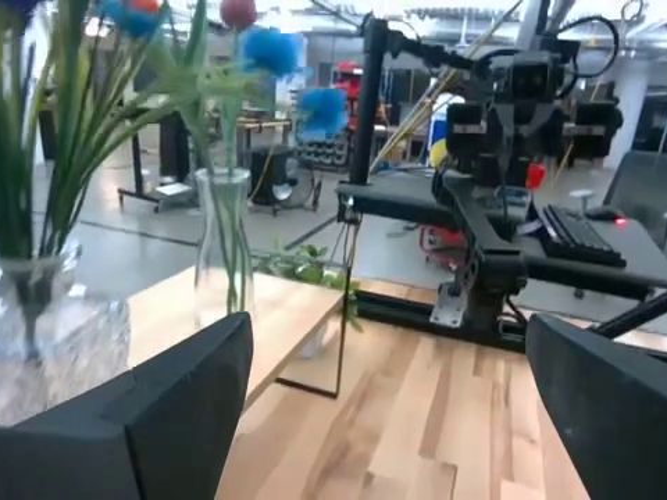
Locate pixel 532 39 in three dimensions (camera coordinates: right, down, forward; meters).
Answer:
(0.261, -0.275, 0.577)

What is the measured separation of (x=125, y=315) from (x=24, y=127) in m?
0.117

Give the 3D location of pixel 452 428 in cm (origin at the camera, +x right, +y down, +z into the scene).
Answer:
(14.0, 21.0, 52.1)

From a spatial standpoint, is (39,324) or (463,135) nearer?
(39,324)

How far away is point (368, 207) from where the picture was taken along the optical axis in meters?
1.086

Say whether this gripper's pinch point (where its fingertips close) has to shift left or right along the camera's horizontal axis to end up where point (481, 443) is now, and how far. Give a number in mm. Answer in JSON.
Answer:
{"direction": "right", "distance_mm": 153}

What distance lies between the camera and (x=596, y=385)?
79 millimetres

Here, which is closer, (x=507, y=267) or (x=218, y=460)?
(x=218, y=460)

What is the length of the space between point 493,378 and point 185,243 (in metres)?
3.222

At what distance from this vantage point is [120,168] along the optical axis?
4869 millimetres

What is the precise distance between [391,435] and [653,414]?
0.479m

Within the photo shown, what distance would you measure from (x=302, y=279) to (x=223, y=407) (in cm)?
51.3

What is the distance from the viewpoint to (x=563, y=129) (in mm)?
502

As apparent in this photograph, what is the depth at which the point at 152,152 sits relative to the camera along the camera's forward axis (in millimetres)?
4777

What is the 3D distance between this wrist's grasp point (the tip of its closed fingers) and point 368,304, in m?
0.690

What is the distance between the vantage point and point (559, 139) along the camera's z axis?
1.628 ft

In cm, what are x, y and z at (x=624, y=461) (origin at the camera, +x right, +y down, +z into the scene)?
(4.9, 3.5, 7.2)

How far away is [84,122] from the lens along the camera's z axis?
8.94 inches

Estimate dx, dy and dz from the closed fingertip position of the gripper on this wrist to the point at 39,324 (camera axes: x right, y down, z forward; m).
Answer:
(-0.160, 0.017, 0.118)

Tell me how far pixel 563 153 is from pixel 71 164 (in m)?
0.505

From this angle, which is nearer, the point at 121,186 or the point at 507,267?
the point at 507,267

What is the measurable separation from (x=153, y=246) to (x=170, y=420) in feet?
11.801

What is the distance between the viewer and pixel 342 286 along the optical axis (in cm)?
54.7

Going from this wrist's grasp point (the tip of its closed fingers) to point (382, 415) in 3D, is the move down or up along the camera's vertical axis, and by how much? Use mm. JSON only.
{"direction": "down", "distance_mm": 180}

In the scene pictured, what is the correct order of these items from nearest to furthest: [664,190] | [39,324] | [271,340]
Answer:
[39,324]
[271,340]
[664,190]

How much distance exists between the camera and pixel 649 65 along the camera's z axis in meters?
3.761

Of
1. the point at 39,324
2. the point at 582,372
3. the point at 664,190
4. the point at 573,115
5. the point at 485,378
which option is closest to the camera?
the point at 582,372
